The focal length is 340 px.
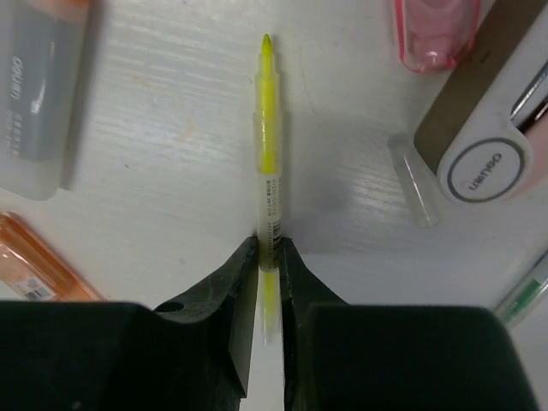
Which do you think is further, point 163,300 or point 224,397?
point 163,300

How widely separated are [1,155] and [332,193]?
125mm

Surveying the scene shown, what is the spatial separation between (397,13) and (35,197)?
14.5 centimetres

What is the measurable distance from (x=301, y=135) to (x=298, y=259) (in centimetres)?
4.4

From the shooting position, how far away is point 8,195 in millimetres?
146

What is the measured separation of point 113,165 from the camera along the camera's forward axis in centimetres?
13.4

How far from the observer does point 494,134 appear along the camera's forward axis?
0.294 feet

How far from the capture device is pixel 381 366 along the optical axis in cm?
3.1

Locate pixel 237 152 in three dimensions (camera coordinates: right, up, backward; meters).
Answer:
(-0.017, 0.019, -0.127)

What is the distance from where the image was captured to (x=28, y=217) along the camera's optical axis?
0.15 meters

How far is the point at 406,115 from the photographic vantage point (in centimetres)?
11.4

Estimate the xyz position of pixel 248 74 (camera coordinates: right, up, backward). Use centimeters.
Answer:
(-1.1, 4.3, -11.1)

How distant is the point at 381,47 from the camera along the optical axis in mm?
104

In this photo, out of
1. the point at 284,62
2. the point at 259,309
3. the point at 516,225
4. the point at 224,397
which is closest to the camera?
the point at 224,397

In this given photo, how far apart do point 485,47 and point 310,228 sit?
3.38 inches

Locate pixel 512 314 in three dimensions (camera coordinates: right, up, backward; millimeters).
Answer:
(108, -52, -155)

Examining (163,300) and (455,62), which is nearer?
(455,62)

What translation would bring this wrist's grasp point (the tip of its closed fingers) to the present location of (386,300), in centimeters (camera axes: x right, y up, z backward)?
(5.7, -2.8, -1.2)

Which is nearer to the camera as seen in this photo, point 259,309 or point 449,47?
point 449,47

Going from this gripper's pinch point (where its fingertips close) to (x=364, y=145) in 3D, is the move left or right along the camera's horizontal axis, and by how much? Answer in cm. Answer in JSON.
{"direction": "right", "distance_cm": 3.6}

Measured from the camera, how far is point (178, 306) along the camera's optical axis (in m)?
0.08

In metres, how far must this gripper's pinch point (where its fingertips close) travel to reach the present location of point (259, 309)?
0.04

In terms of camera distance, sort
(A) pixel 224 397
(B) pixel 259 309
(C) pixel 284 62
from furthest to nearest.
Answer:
(B) pixel 259 309
(C) pixel 284 62
(A) pixel 224 397

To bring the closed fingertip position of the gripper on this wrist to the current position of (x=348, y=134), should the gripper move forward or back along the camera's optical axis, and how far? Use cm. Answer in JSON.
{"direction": "back", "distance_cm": 3.0}

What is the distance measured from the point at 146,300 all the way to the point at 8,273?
0.06 m

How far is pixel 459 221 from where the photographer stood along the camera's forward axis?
0.442ft

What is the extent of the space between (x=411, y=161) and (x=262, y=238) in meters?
0.07
